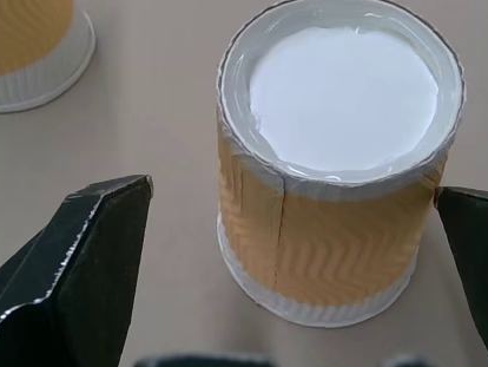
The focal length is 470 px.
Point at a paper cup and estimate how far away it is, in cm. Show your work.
Location: (320, 241)
Edge pixels: (218, 123), (434, 189)
Apparent size = √((434 − 218)² + (189 − 123)²) = 226 px
Real size ≈ 5.3 cm
Depth = focal length × real size ÷ apparent size = 470 × 5.3 ÷ 226 = 11.0 cm
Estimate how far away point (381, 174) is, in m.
0.10
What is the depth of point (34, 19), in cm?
17.8
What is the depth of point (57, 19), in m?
0.19
